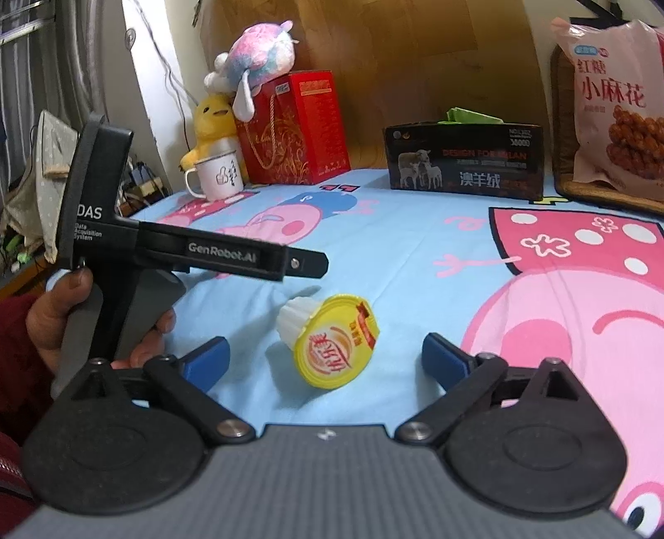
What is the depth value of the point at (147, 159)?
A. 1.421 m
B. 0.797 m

B

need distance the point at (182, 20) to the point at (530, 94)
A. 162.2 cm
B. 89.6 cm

B

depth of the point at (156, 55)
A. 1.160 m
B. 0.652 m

B

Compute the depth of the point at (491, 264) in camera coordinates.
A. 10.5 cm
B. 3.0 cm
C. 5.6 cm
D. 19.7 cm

D

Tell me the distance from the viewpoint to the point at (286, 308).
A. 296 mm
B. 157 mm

B

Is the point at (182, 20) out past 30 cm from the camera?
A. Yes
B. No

A

